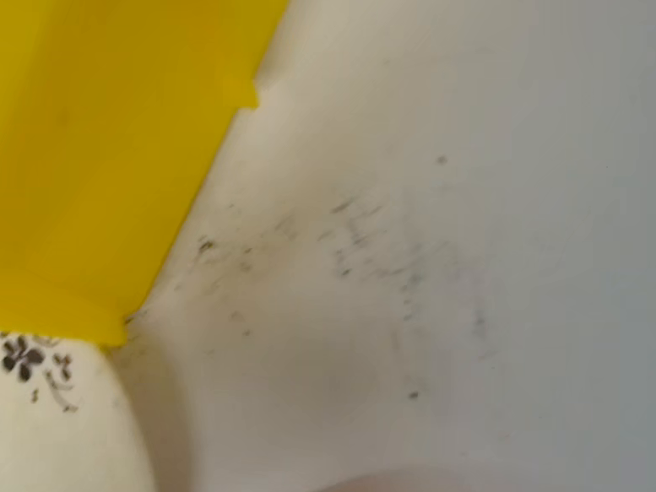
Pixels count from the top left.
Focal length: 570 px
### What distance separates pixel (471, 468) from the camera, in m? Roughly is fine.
approximately 0.14 m

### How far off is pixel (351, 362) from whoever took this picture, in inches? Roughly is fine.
approximately 6 in

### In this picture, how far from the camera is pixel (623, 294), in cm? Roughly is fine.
approximately 15 cm

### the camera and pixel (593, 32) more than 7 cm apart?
yes

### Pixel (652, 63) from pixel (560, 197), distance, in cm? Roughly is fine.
approximately 3 cm

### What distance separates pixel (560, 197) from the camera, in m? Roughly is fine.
approximately 0.16 m

